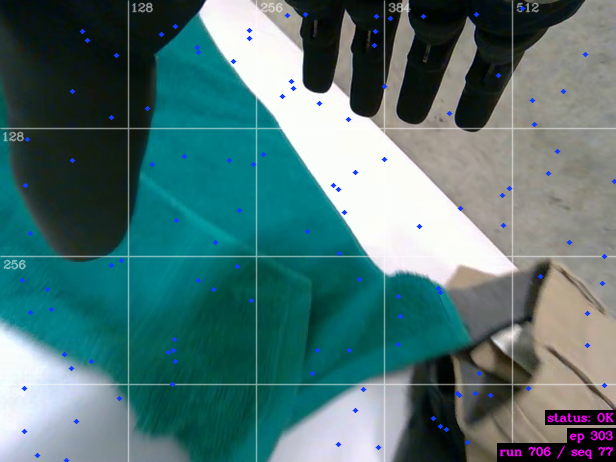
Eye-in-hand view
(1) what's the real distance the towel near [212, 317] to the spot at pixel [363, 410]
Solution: approximately 123 mm
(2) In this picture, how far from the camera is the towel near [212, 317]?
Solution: approximately 243 mm
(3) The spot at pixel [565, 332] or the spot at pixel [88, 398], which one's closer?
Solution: the spot at pixel [88, 398]
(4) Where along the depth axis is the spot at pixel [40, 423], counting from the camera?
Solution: approximately 168 mm
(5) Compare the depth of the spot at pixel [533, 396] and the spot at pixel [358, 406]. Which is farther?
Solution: the spot at pixel [358, 406]
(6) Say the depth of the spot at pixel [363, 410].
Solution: approximately 263 mm
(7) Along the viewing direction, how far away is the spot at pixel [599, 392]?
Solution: approximately 204 mm
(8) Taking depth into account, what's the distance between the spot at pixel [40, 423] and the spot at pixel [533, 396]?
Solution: approximately 226 mm
